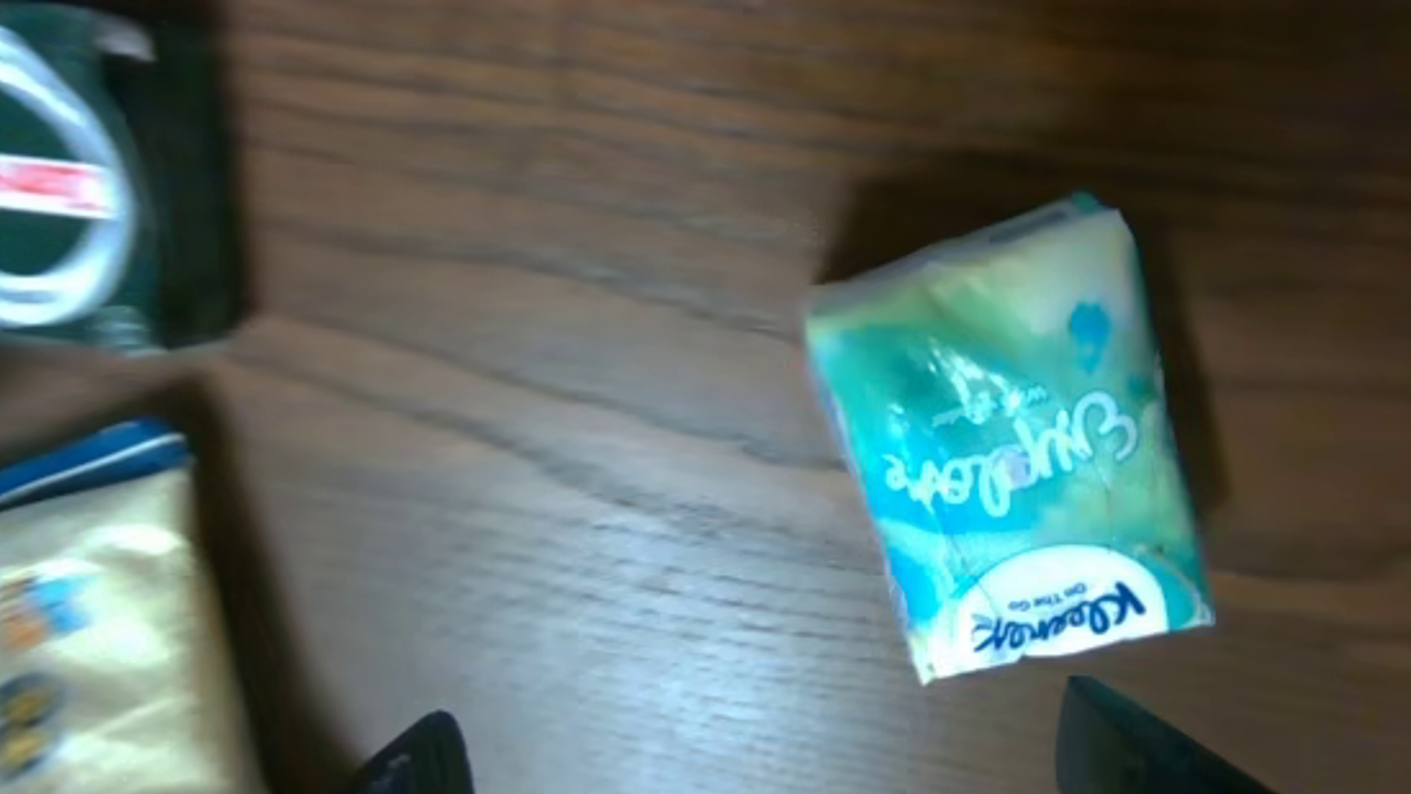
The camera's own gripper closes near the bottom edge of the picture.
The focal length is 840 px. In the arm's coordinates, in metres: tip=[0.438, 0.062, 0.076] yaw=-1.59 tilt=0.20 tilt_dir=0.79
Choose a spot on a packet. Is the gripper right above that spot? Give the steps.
Packet: at (985, 355)
Where the gripper would land: (795, 506)
Gap right in the image ≈ 0.031 m
Gap up in the image ≈ 0.039 m
Image right, in the arm's axes = (cos(yaw), sin(yaw)) = (cos(-1.59), sin(-1.59)) = (-0.019, -1.000)
Image up, in the arm's axes = (-sin(yaw), cos(yaw)) = (1.000, -0.019)
Move = gap right * image right + gap up * image up = 0.031 * (-0.019, -1.000) + 0.039 * (1.000, -0.019) = (0.038, -0.032) m
New position = tip + move = (0.438, 0.062) + (0.038, -0.032) = (0.476, 0.030) m
Length of the move = sqrt(0.038^2 + (-0.032)^2) = 0.050 m
Lined up (within 0.02 m)? 0.050 >= 0.02, so no
